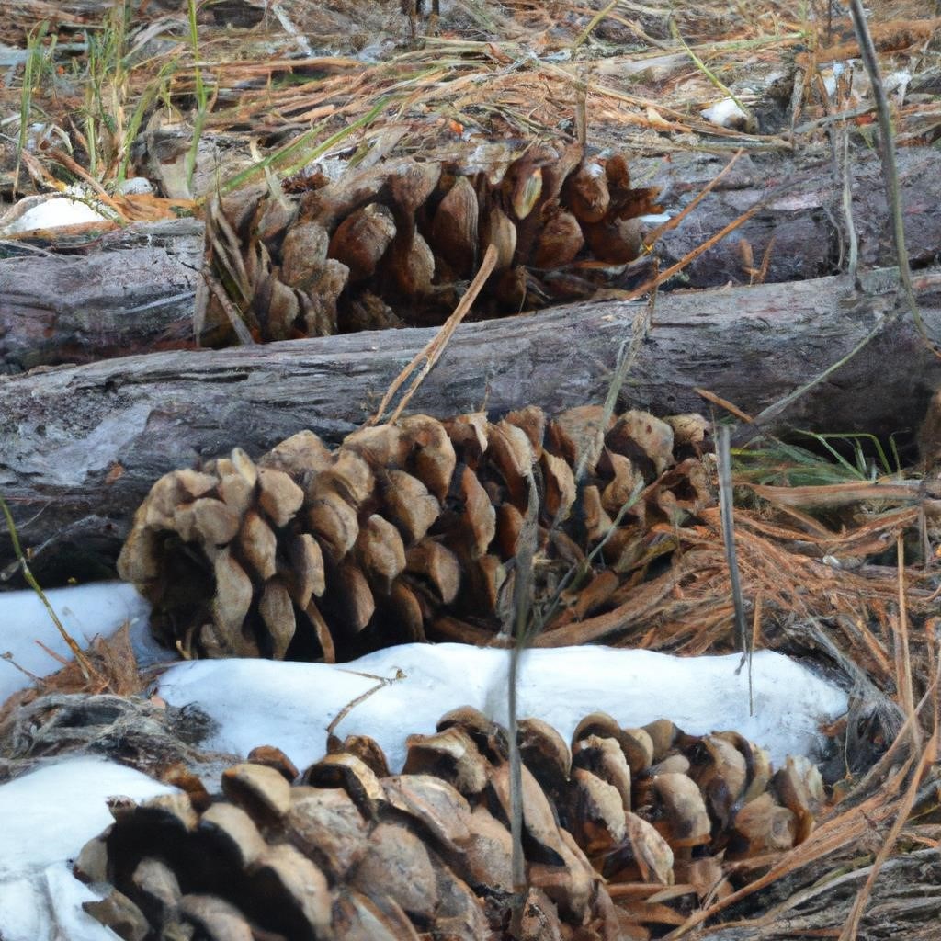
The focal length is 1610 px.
From the camera, how far is the pine cone @ x=404, y=534? A rough figure will do. 64 cm
Report the depth value at the thin twig @ x=730, y=551. A rough figure will do. 56 cm
How much further away from here is the point at x=378, y=221 than the point at x=307, y=609? A rough figure will do. 11 cm
